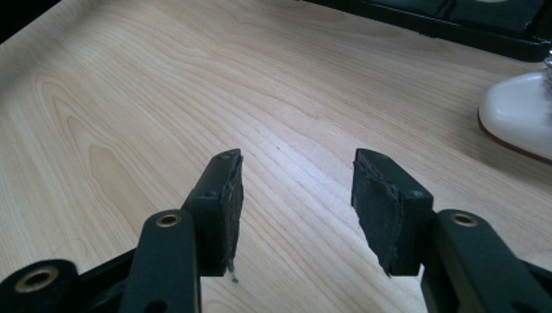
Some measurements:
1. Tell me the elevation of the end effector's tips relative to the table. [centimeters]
5.8
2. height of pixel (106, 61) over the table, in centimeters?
0.0
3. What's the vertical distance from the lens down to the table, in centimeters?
15.8
